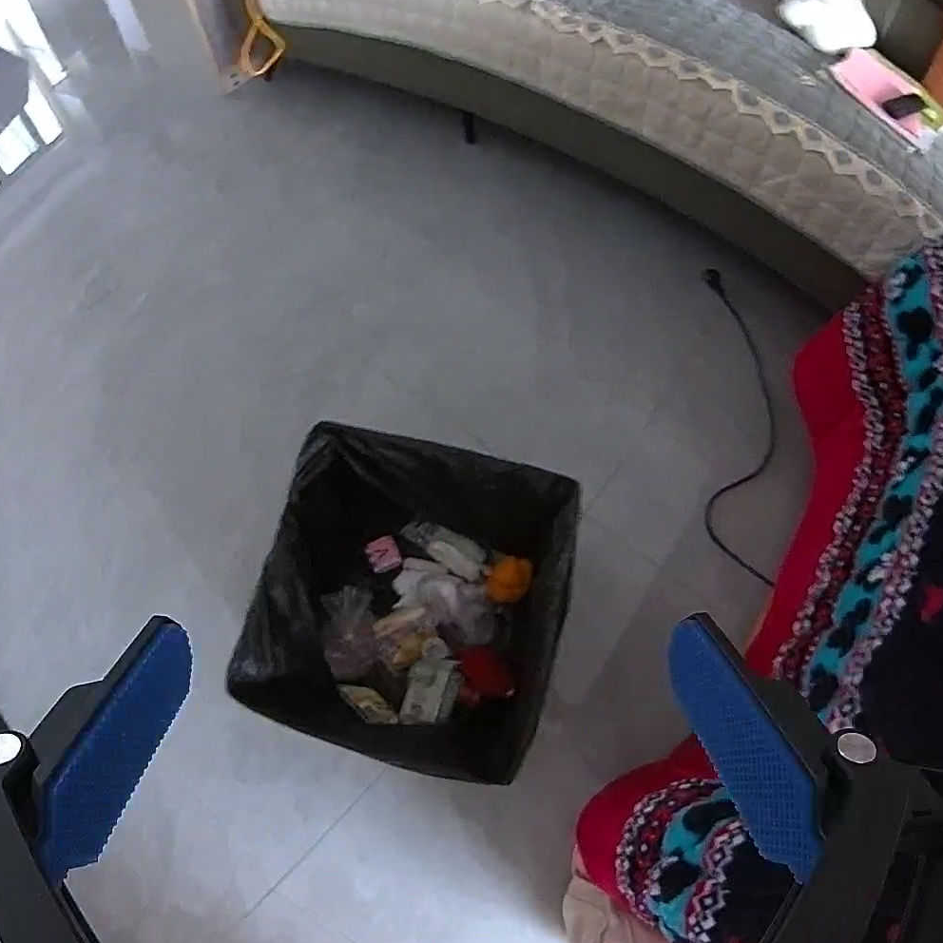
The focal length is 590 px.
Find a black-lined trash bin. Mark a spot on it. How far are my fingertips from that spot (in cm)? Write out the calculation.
Where the fingertips would meet: pixel (433, 630), depth ≈ 13.1 cm
Black-lined trash bin: pixel (358, 482), depth ≈ 72.9 cm
Ahead = object depth - fingertip depth = 72.9 - 13.1 = 59.8 cm
Right of the fingertips ≈ -9.4 cm
Down from the fingertips ≈ -2.8 cm
Straight-line distance = √(ahead² + right² + down²) = √(59.8² + (-9.4)² + (-2.8)²) = 60.6 cm
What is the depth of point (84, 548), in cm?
86.0
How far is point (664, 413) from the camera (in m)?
0.871
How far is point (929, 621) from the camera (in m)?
0.306
